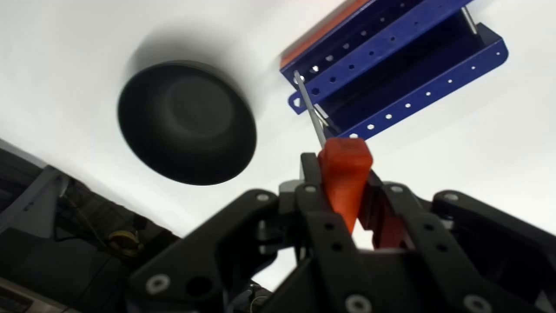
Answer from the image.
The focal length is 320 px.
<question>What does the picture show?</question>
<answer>A black gripper holds a red-orange object with a thin metal shaft near a blue perforated metal piece and a black bowl on a white table.</answer>
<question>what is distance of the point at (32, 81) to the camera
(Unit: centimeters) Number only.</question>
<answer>44.5</answer>
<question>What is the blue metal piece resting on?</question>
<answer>It is resting on a white surface.</answer>
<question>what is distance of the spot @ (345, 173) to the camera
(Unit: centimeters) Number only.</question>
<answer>14.2</answer>
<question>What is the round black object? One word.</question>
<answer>Bowl</answer>
